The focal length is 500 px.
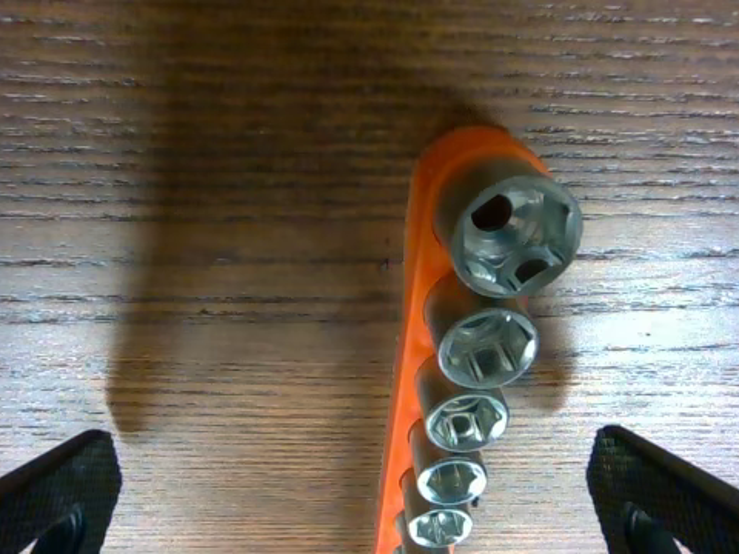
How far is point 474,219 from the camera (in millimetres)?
63

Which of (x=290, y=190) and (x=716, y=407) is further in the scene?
(x=716, y=407)

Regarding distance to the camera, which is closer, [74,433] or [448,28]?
[448,28]

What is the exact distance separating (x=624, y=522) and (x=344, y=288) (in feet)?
0.204

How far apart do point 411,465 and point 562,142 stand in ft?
0.199

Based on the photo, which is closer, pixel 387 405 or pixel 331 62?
pixel 331 62

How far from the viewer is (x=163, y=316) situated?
0.086m

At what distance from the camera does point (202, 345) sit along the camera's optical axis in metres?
0.090

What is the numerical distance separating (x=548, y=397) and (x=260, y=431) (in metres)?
0.059

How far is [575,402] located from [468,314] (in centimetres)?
5.3

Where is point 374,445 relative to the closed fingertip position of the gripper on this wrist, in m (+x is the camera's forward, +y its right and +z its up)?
(0.011, 0.004, -0.002)

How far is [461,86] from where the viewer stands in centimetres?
7.1

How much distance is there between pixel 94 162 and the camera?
0.072 m

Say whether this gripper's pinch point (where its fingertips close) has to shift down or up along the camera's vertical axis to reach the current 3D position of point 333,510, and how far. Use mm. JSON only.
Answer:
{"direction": "down", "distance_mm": 20}

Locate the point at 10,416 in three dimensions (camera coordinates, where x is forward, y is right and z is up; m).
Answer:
(0.095, -0.070, -0.027)

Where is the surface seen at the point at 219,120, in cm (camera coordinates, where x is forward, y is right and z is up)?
(7.1, -2.1, 2.2)

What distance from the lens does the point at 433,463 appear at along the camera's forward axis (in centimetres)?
7.9

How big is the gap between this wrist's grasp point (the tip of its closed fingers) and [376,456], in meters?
0.014

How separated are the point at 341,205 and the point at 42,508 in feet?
0.209

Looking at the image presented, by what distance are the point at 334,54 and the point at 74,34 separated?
0.034 m

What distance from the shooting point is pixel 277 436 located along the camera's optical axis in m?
0.102

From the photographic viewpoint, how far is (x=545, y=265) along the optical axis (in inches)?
2.46

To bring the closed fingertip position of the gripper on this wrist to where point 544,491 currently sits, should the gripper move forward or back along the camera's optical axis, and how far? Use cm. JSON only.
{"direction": "forward", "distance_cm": 2.2}

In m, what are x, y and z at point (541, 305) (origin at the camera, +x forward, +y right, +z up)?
(0.091, 0.031, -0.005)

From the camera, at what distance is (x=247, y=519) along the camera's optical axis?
0.379ft
